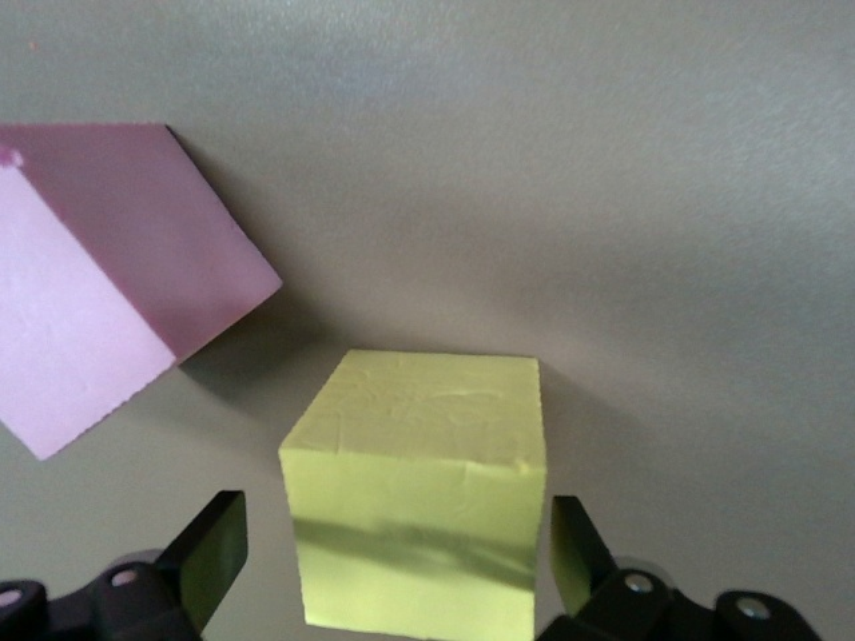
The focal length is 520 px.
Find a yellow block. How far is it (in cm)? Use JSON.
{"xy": [414, 460], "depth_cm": 11.9}
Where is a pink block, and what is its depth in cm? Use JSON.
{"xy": [128, 266], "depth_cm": 12.1}
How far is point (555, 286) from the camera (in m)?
0.16
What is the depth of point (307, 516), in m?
0.13
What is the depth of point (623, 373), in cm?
16.5
